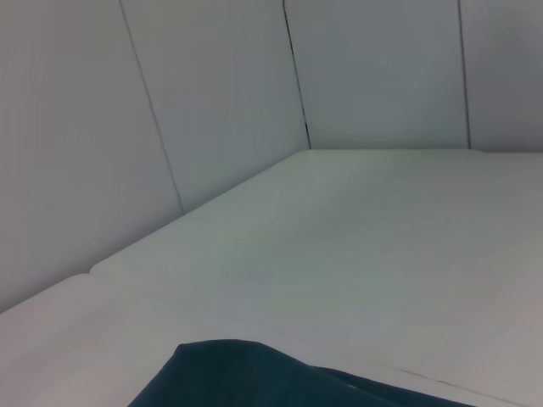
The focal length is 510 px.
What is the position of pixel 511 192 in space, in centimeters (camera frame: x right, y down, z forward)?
(33.2, -1.9, 73.3)

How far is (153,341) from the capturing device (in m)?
0.573

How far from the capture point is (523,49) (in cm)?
82.1

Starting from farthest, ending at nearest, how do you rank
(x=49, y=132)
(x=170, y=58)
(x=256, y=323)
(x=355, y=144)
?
1. (x=355, y=144)
2. (x=170, y=58)
3. (x=49, y=132)
4. (x=256, y=323)

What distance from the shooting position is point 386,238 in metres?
0.682

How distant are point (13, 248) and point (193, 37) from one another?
1.566 feet

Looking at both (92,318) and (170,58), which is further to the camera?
(170,58)

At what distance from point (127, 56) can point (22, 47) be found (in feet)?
0.554

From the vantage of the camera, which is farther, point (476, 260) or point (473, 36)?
point (473, 36)

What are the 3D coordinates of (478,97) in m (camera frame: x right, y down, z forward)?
(0.350, -0.189, 0.901)

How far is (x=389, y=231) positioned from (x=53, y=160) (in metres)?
0.504

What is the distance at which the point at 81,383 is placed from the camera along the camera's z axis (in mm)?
527

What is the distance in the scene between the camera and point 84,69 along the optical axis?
2.621 ft

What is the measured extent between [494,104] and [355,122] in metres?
0.295

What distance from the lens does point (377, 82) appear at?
1.028 m

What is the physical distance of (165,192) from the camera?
3.074 ft

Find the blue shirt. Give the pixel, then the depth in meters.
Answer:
(254, 377), 0.463 meters

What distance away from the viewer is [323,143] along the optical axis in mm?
1188
